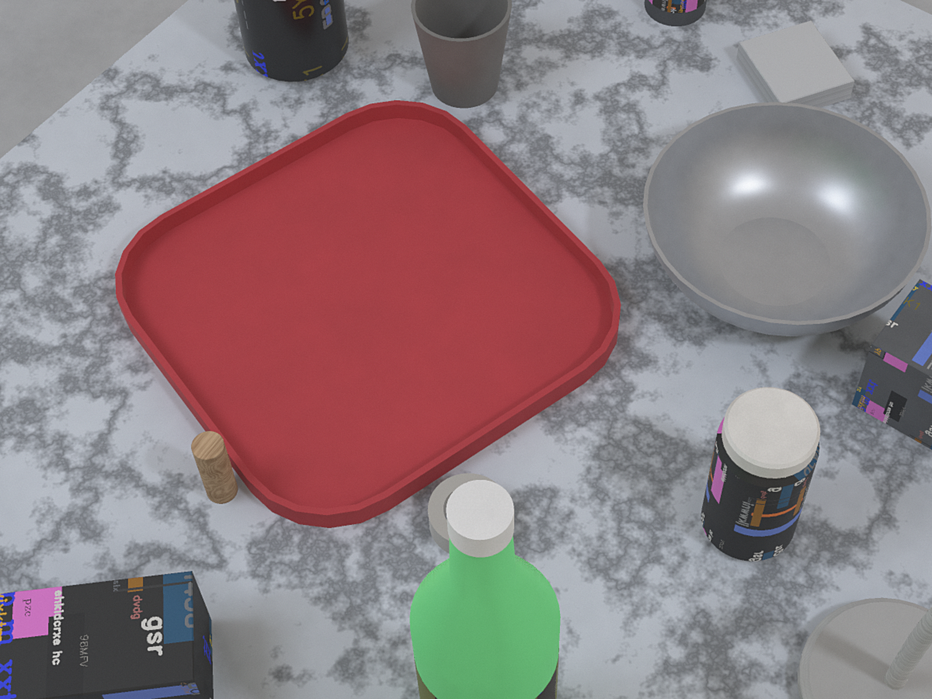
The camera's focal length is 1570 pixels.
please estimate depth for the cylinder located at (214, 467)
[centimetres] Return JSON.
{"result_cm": 99.9}
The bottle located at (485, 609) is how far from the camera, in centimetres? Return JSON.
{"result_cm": 73.8}
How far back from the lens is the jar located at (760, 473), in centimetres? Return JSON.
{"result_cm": 91.1}
